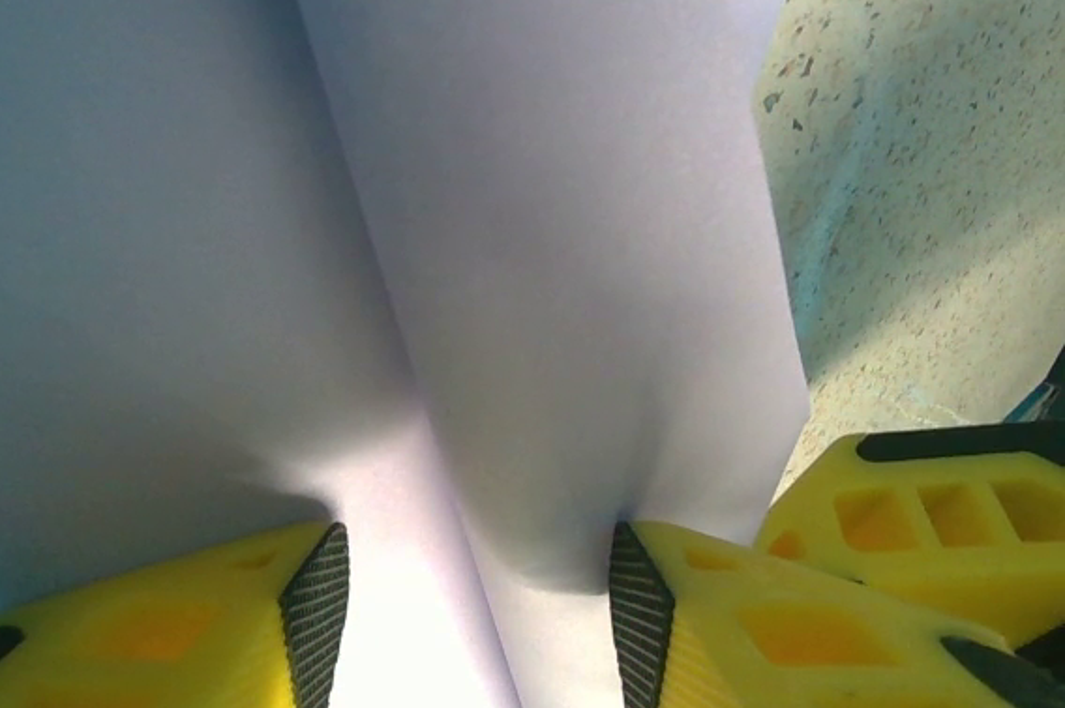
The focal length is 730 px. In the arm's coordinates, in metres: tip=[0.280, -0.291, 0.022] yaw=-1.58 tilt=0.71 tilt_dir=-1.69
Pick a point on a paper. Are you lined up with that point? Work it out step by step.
Paper: at (484, 177)
Where the gripper would land, going straight down: (468, 548)
Error right in the image ~ 0.001 m
Error up in the image ~ 0.051 m
Image right, in the arm's axes = (cos(yaw), sin(yaw)) = (cos(-1.58), sin(-1.58)) = (-0.009, -1.000)
Image up, in the arm's axes = (-sin(yaw), cos(yaw)) = (1.000, -0.009)
Move = error right * image right + error up * image up = 0.001 * (-0.009, -1.000) + 0.051 * (1.000, -0.009) = (0.051, -0.001) m
Target = tip + move = (0.280, -0.291) + (0.051, -0.001) = (0.331, -0.292) m
Length of the move = sqrt(0.051**2 + (-0.001)**2) = 0.051 m
Lined up (within 0.02 m)? 0.051 >= 0.02, so no
